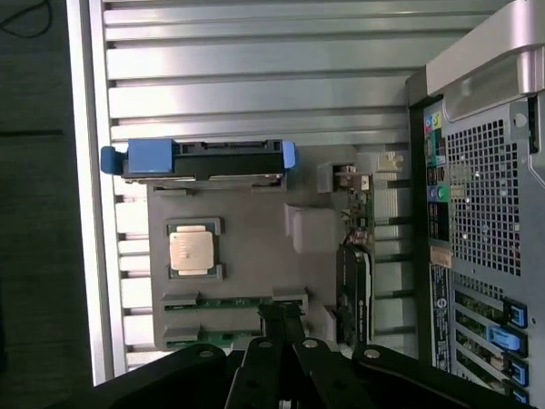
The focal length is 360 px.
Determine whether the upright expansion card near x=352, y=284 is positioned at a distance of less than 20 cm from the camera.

No

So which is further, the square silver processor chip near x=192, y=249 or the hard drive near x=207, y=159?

The square silver processor chip

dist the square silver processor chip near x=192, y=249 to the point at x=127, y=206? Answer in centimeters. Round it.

Approximately 8 cm

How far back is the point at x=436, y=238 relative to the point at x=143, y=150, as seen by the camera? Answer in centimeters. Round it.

Approximately 14 cm

